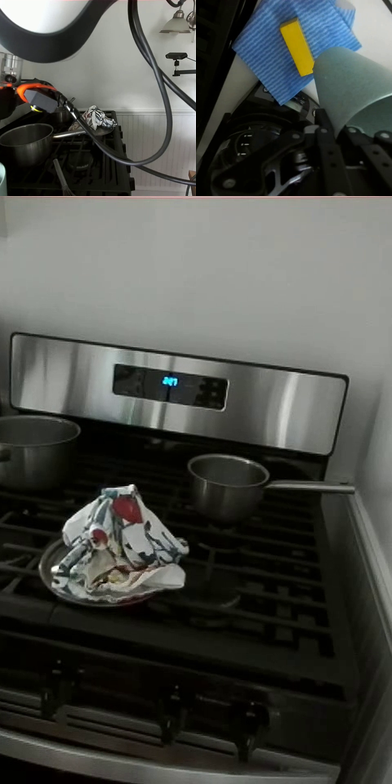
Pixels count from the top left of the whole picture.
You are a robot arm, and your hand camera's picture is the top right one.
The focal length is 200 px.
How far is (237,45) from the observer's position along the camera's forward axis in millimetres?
317

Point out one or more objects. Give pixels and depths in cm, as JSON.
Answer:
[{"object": "blue cloth", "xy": [263, 47], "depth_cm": 32.0}, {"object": "cup", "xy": [354, 79], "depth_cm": 15.0}]

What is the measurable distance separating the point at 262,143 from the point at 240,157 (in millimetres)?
40

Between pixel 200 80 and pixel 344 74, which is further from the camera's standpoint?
pixel 200 80

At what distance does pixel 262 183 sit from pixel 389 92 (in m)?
0.090

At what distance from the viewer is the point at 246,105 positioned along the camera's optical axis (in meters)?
0.344

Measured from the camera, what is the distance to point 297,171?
0.122 metres

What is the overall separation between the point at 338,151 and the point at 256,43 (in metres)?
0.257

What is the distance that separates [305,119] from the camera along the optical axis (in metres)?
0.352

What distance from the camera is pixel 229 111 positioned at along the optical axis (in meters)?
0.412

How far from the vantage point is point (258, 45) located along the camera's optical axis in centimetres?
31.8

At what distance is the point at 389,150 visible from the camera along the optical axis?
11.5cm

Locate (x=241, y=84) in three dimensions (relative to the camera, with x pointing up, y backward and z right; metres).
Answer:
(0.025, -0.373, -0.099)

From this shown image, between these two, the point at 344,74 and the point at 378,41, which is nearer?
the point at 344,74

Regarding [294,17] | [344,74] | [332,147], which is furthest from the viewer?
[294,17]

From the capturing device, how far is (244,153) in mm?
310

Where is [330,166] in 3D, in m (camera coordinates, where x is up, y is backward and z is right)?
(-0.030, -0.088, 0.016)

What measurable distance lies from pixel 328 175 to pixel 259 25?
0.876 feet
